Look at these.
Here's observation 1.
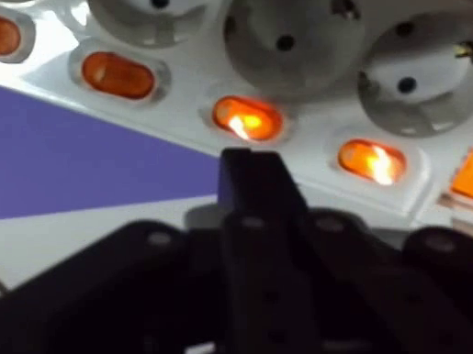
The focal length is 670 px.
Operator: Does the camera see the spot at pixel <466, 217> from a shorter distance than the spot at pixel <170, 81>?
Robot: No.
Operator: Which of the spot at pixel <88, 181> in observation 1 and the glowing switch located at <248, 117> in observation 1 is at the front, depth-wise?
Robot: glowing switch located at <248, 117> in observation 1
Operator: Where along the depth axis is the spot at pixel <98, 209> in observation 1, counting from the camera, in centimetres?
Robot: 26.2
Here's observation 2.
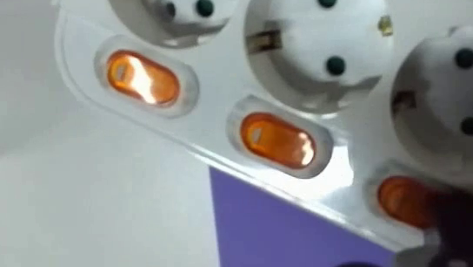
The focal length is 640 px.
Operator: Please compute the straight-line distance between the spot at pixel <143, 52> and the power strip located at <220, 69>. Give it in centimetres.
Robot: 2.3
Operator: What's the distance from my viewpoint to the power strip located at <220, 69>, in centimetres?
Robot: 17.9
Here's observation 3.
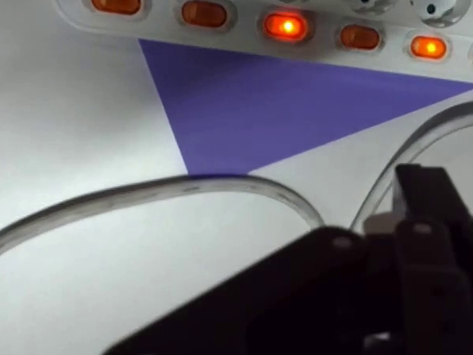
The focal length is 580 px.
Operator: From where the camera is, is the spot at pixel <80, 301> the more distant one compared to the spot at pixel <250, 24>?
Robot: Yes.
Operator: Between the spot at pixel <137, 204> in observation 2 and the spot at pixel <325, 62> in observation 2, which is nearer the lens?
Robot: spot at pixel <325, 62> in observation 2
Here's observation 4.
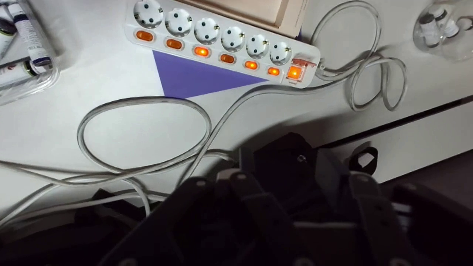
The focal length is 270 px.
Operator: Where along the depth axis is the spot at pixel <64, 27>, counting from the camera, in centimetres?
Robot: 39.3
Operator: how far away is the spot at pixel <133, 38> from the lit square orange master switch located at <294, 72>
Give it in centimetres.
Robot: 26.2
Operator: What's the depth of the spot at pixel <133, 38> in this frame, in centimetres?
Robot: 38.8
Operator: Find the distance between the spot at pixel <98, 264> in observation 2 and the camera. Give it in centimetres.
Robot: 25.5
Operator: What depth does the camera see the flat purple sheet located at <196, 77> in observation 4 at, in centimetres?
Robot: 46.9
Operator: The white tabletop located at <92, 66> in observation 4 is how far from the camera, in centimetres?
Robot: 42.2
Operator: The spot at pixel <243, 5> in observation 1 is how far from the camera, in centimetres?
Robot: 20.1
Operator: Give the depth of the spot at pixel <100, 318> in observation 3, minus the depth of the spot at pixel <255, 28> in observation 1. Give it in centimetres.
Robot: 16.0
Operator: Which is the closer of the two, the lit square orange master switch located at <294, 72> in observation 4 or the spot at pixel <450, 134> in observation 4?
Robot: lit square orange master switch located at <294, 72> in observation 4
